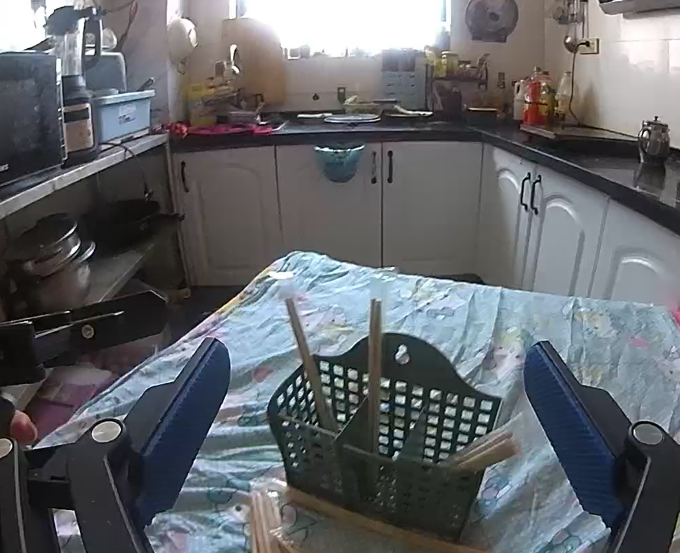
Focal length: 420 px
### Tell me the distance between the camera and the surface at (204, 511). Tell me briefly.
Depth: 14 inches.

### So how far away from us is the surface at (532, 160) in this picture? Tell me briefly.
Approximately 47 inches.

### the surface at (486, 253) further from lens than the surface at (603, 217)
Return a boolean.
true

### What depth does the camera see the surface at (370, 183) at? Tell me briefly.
64 inches or so.

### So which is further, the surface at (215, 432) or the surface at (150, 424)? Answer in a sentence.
The surface at (215, 432), it's more distant.

